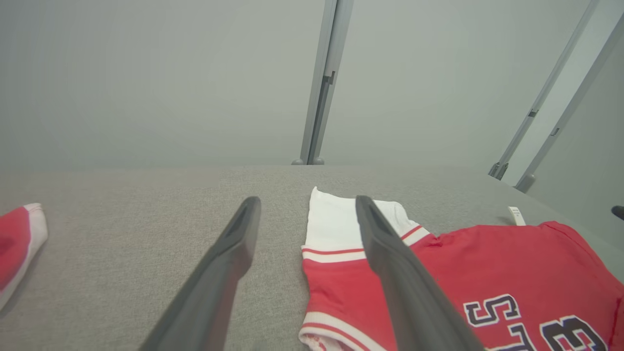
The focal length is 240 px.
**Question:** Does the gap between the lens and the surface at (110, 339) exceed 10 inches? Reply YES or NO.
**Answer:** NO

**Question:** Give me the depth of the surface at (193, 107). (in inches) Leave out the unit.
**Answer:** 21.6

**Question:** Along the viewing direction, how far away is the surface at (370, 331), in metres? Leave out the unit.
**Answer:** 0.172

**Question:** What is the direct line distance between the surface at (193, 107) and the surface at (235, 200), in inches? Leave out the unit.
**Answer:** 14.7

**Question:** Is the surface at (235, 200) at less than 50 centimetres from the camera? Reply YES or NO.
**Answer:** YES

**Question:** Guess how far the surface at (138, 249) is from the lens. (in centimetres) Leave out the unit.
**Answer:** 20.6

